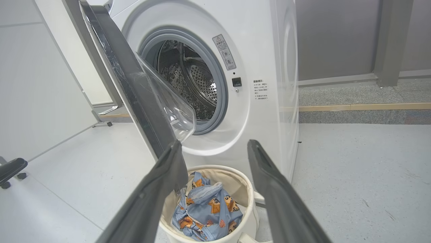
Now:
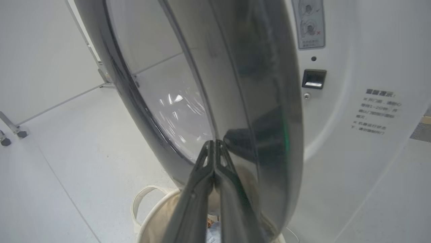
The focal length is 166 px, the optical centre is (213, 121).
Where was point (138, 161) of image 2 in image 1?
[140, 178]
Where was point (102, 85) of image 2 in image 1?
[95, 124]
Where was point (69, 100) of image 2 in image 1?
[65, 141]
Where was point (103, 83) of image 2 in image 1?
[96, 122]
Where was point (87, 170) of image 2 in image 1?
[93, 193]
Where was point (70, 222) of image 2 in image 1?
[85, 234]
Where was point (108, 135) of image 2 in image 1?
[109, 163]
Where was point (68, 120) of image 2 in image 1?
[67, 158]
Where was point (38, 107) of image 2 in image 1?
[35, 150]
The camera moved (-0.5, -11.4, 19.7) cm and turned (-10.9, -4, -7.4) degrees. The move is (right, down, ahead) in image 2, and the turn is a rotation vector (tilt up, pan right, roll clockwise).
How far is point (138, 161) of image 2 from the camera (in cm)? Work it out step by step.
In image 1: (140, 178)
Lens distortion: small
Corrected for the turn = (140, 178) rotated by (10.9, 4, 7.4) degrees = (152, 135)
Parallax in y = 135 - 161 = -26 px
Pixels from centre = 135 - 121 = 14 px
Depth = (focal length * move down - pixels from centre * move ahead) / parallax = (166 * (-11.4) - 14 * 19.7) / (-26) = (-1892.4 - 275.8) / (-26) = -2168.2 / (-26) = 83.4 cm
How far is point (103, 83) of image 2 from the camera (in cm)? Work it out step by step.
In image 1: (96, 122)
Lens distortion: small
Corrected for the turn = (96, 122) rotated by (10.9, 4, 7.4) degrees = (113, 77)
Parallax in x = 113 - 103 = 10 px
Pixels from centre = 113 - 213 = -100 px
Depth = (focal length * move right - pixels from centre * move ahead) / parallax = (166 * (-0.5) - (-100) * 19.7) / 10 = (-83 - (-1970)) / 10 = 1887 / 10 = 188.7 cm
